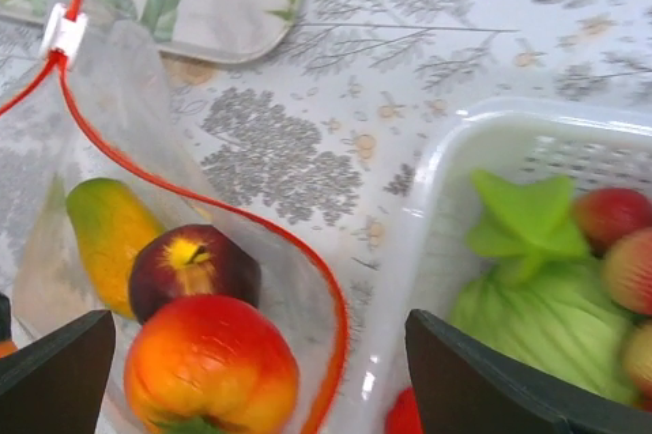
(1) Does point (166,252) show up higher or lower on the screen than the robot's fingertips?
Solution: higher
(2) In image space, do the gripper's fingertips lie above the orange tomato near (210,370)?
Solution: yes
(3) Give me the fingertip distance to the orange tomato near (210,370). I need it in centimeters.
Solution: 6.6
